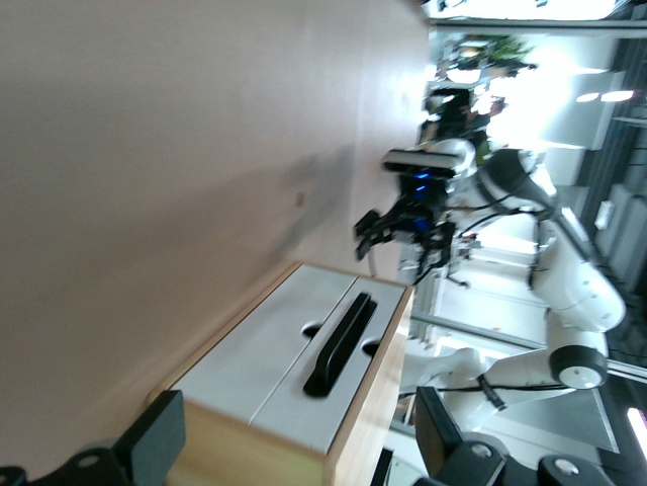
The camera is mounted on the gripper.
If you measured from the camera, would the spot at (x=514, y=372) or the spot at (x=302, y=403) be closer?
spot at (x=302, y=403)

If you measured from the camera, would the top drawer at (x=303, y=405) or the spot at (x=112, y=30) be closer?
spot at (x=112, y=30)

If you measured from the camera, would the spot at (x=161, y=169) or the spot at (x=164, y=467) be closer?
spot at (x=164, y=467)

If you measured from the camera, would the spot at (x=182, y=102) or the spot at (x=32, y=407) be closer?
spot at (x=32, y=407)

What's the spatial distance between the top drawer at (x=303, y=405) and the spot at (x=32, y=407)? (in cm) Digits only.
22.7

